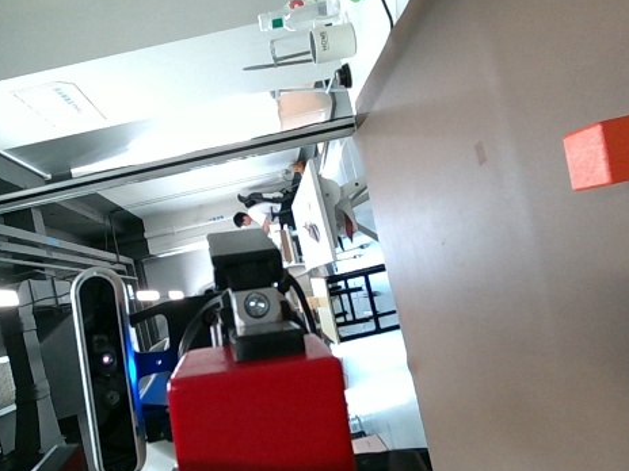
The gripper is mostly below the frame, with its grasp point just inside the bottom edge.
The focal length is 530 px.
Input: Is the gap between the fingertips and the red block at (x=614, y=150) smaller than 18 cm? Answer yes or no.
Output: No.
